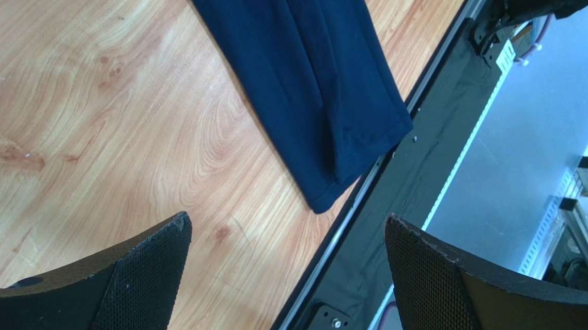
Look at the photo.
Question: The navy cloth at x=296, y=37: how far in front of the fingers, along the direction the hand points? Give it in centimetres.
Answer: 23.1

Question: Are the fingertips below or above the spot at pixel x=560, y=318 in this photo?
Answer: Above.

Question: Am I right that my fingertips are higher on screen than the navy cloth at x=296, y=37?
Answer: No.

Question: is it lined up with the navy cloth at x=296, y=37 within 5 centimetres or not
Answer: Yes.

